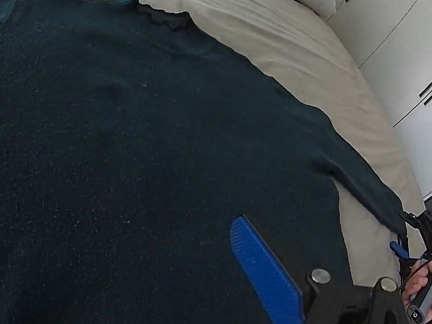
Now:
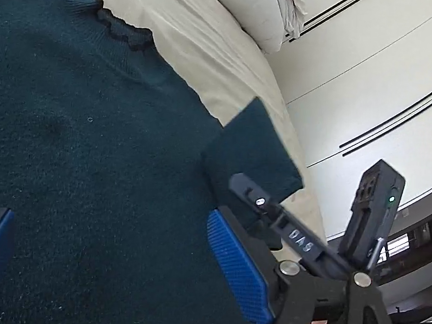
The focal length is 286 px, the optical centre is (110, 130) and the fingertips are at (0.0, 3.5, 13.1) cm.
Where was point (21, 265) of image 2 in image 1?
[92, 185]
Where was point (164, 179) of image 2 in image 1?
[220, 126]
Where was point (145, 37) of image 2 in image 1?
[185, 19]
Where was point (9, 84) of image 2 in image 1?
[72, 66]
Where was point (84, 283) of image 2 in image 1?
[149, 203]
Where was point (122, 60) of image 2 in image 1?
[166, 40]
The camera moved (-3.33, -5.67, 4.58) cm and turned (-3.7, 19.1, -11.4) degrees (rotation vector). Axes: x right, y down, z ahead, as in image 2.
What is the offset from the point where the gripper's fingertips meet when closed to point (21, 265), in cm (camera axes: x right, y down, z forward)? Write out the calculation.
Same point in image 1: (92, 185)
Lens distortion: too large to triangulate
Depth ≈ 13.7 cm
Right of the camera ≈ -4.9 cm
Down from the camera ≈ 7.3 cm
Offset = (right, down, depth) − fingertips = (-4.9, 7.3, 13.7) − (0.0, 3.5, 13.1) = (-4.9, 3.8, 0.6) cm
Between the fingers? no
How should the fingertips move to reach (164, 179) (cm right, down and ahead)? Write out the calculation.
Same point in image 1: (220, 126)
Lens distortion: small
Without the rotation = (220, 126) rotated by (3.7, -19.1, 11.4) degrees = (121, 120)
Shift in y = 120 − 179 = -59 px
Pixels from centre = 120 − 130 = -10 px
Depth = (focal length × move down − pixels from centre × move ahead) ÷ shift = (286 × (-5.67) − (-10) × 4.58) ÷ (-59) = (-1621.62 − (-45.8)) ÷ (-59) = -1575.82 ÷ (-59) = 26.7 cm
Right of the camera ≈ 5.1 cm
Down from the camera ≈ 4.7 cm
Offset = (right, down, depth) − fingertips = (5.1, 4.7, 26.7) − (0.0, 3.5, 13.1) = (5.1, 1.2, 13.6) cm
Between the fingers? no
